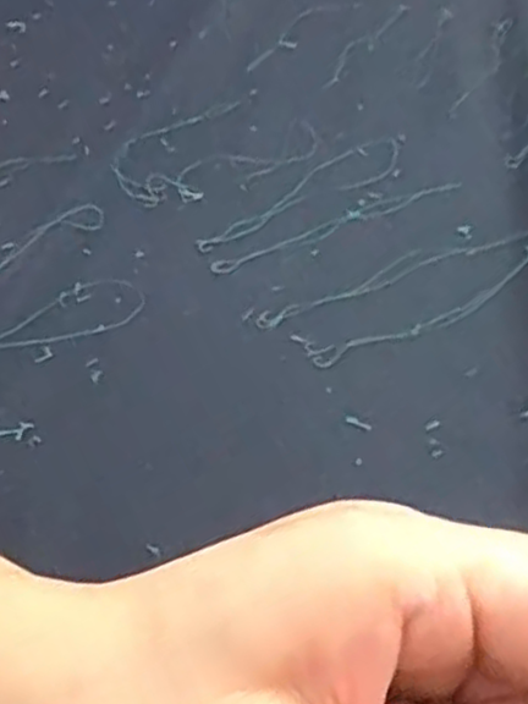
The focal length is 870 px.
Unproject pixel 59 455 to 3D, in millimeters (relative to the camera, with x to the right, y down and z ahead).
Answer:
(-89, 45, 373)

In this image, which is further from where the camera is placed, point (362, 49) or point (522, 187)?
point (362, 49)

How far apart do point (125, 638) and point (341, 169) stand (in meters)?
0.410

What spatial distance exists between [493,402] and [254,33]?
0.375m

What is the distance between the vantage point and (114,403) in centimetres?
39.2

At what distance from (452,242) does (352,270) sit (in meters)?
0.060

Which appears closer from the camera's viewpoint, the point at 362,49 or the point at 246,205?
the point at 246,205

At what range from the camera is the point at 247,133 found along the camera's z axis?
0.553 m

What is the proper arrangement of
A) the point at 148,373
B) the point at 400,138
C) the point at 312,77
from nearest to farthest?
the point at 148,373 < the point at 400,138 < the point at 312,77

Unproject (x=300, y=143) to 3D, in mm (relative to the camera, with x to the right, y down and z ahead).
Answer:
(22, -130, 542)

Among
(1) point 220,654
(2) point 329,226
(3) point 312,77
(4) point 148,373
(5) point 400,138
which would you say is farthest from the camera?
(3) point 312,77

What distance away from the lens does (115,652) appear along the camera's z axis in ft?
0.497

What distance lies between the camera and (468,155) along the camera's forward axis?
53.3 centimetres

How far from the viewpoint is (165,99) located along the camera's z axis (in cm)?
57.7

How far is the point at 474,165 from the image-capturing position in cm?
52.5

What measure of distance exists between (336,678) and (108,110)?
0.480 m

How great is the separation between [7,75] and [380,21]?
28.2cm

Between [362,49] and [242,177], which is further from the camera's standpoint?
[362,49]

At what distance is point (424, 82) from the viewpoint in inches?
23.71

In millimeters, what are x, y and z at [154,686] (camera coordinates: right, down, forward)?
(-19, 57, 147)

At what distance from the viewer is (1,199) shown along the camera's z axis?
1.621 ft

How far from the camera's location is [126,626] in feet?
0.504
